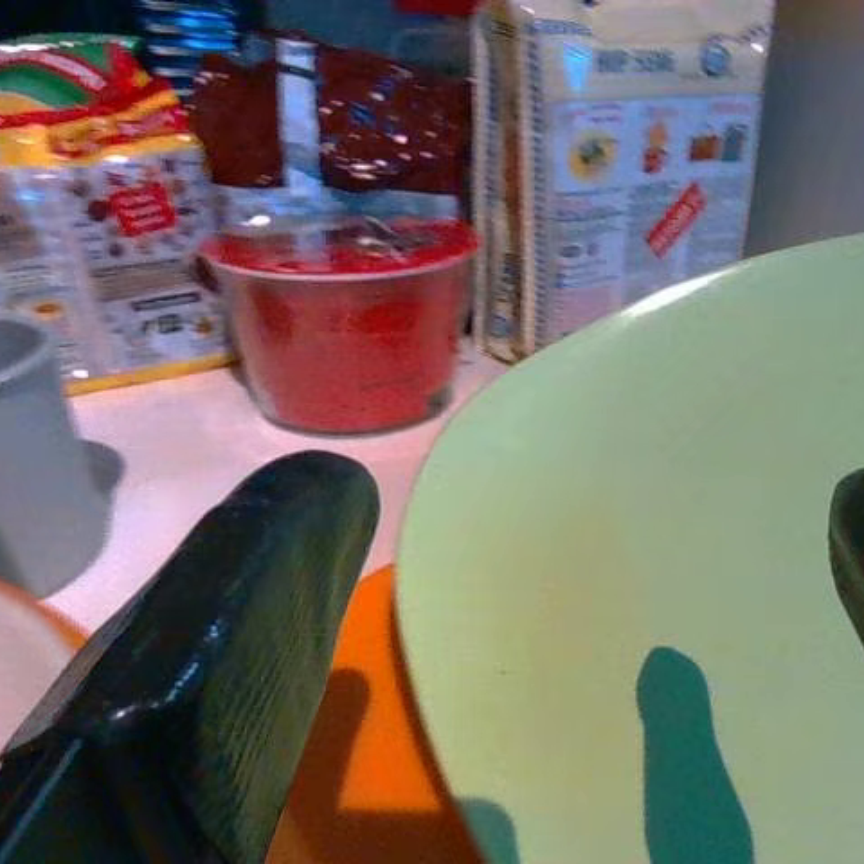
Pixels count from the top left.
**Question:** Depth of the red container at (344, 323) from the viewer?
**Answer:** 0.321 m

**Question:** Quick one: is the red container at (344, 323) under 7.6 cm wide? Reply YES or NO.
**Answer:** NO

